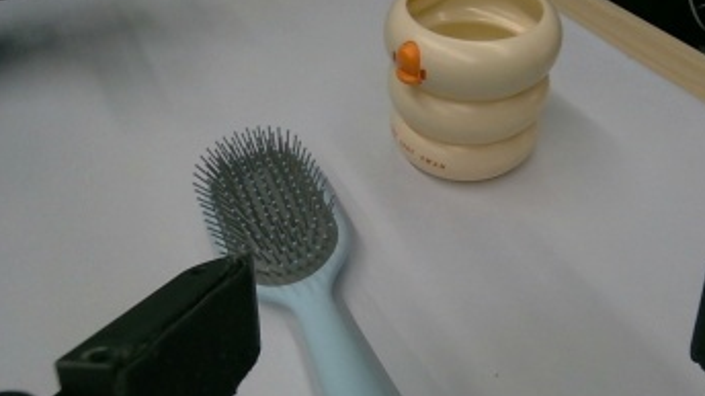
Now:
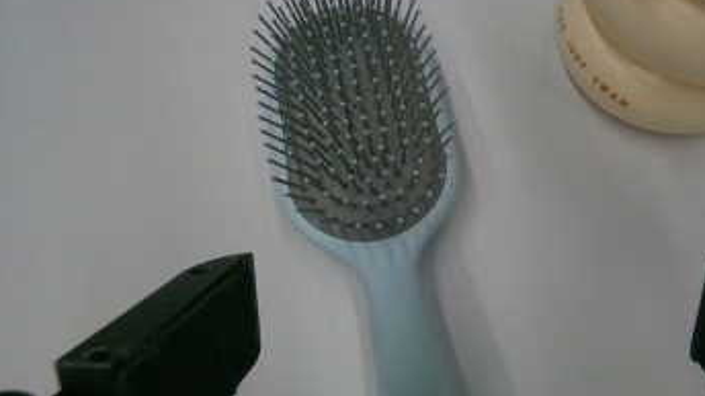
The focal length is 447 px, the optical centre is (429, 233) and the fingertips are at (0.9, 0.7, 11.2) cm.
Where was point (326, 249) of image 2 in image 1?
[264, 296]
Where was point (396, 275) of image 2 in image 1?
[318, 302]
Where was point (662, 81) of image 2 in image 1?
[463, 148]
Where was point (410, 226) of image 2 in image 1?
[320, 266]
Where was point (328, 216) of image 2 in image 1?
[262, 272]
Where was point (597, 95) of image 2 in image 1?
[427, 167]
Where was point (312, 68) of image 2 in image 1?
[236, 184]
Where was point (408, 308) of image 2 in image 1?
[330, 320]
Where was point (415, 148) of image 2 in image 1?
[310, 212]
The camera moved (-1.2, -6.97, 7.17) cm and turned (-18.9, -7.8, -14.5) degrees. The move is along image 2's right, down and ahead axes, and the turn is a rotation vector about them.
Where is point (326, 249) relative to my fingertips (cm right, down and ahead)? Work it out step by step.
In image 1: (264, 296)
Lens distortion: small
Without the rotation = (264, 296) rotated by (18.9, 7.8, 14.5) degrees = (336, 114)
Disparity in y = 114 - 249 = -135 px
Pixels from centre = 114 - 233 = -119 px
Depth = (focal length · move down - pixels from centre · move ahead) / disparity = (447 · (-6.97) - (-119) · 7.17) / (-135) = (-3115.59 - (-853.23)) / (-135) = -2262.36 / (-135) = 16.8 cm
Right of the camera = (x - centre x) · depth / focal length = (326 - 429) · 16.8 / 447 = -3.9 cm
Down from the camera = (y - centre y) · depth / focal length = (249 - 233) · 16.8 / 447 = 0.6 cm
From the fingertips = (right, down, depth) - fingertips = (-3.9, 0.6, 16.8) - (0.9, 0.7, 11.2) = (-4.8, -0.1, 5.6) cm
Between the fingers? no
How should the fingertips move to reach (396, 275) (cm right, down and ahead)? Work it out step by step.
In image 1: (318, 302)
Lens distortion: small
Without the rotation = (318, 302) rotated by (18.9, 7.8, 14.5) degrees = (385, 132)
Disparity in y = 132 - 275 = -143 px
Pixels from centre = 132 - 233 = -101 px
Depth = (focal length · move down - pixels from centre · move ahead) / disparity = (447 · (-6.97) - (-101) · 7.17) / (-143) = (-3115.59 - (-724.17)) / (-143) = -2391.42 / (-143) = 16.7 cm
Right of the camera = (x - centre x) · depth / focal length = (396 - 429) · 16.7 / 447 = -1.2 cm
Down from the camera = (y - centre y) · depth / focal length = (275 - 233) · 16.7 / 447 = 1.6 cm
From the fingertips = (right, down, depth) - fingertips = (-1.2, 1.6, 16.7) - (0.9, 0.7, 11.2) = (-2.1, 0.9, 5.5) cm
Between the fingers? no
